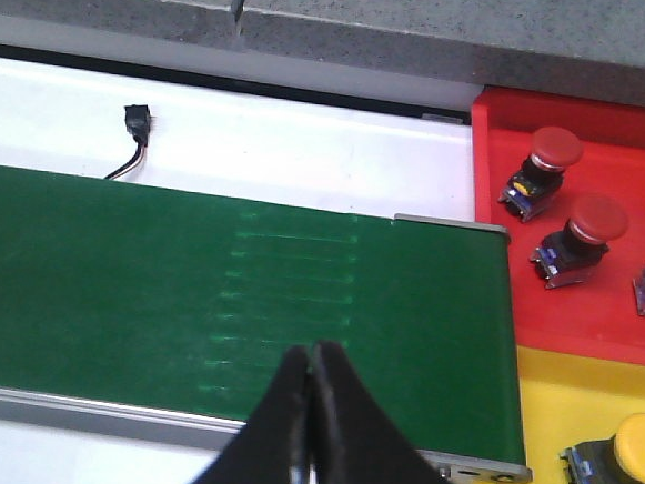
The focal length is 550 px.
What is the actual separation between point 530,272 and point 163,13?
1.198 ft

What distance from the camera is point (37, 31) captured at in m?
0.51

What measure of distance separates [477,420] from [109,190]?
0.27m

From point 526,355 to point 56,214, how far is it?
0.32 metres

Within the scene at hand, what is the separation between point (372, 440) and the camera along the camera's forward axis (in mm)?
77

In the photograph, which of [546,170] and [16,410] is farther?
[546,170]

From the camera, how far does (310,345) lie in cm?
31.9

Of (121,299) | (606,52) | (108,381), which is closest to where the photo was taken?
(108,381)

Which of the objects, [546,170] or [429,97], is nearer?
[546,170]

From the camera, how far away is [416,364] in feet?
1.04

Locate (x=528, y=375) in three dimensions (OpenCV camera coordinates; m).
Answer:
(0.142, 0.092, 0.382)

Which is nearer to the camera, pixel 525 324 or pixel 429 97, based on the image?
pixel 525 324

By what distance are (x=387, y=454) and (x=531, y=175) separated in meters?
0.39

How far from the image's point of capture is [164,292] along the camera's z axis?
33.1 cm

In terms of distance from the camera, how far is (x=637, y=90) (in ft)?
1.50

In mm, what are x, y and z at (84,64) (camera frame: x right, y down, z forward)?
(-234, -174, 536)

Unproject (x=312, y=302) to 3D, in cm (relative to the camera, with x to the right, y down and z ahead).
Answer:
(-0.6, 3.7, 33.4)

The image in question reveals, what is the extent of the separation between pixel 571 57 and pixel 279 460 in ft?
1.49

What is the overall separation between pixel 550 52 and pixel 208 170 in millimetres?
295

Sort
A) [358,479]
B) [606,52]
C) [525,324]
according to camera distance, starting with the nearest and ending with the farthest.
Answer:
1. [358,479]
2. [525,324]
3. [606,52]

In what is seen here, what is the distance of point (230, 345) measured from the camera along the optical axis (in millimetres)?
315

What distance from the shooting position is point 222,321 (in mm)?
323

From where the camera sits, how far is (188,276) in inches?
13.28
